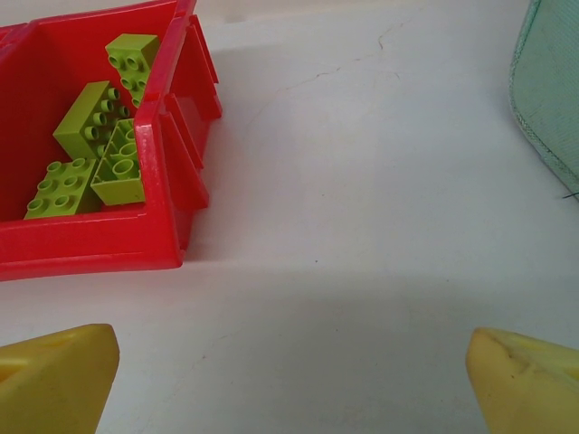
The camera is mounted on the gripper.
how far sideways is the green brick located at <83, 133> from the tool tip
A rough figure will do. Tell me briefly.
Should be 14 centimeters to the left.
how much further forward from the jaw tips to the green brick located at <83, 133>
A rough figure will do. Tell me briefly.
16 centimeters in the pointing direction.
